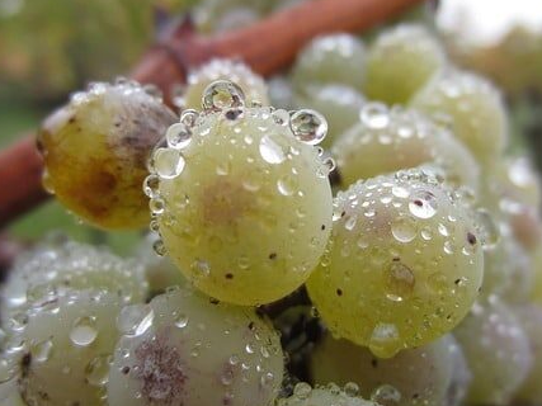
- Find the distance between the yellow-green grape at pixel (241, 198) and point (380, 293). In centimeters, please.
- 1.4 centimetres
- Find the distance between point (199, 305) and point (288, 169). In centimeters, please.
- 1.3 centimetres
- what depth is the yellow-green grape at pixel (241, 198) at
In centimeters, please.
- 6.9 centimetres
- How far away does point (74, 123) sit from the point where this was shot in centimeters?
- 8.1 centimetres
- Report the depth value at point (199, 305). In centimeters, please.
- 7.3 centimetres
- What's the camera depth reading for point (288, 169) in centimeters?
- 7.0 centimetres
